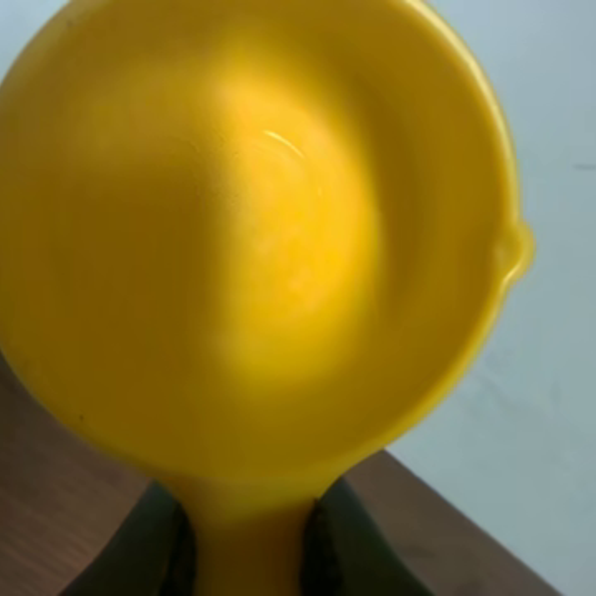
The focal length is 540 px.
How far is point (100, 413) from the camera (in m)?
0.083
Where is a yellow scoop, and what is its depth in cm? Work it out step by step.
Location: (242, 242)
Opposite edges: (10, 73), (441, 398)
Apparent size = √((441 − 10)² + (398 − 73)²) = 540 px
Actual size ≈ 8.4 cm
Distance = focal length × actual size ÷ apparent size = 540 × 8.4 ÷ 540 = 8.4 cm
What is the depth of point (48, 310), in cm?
8.4
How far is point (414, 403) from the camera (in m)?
0.085
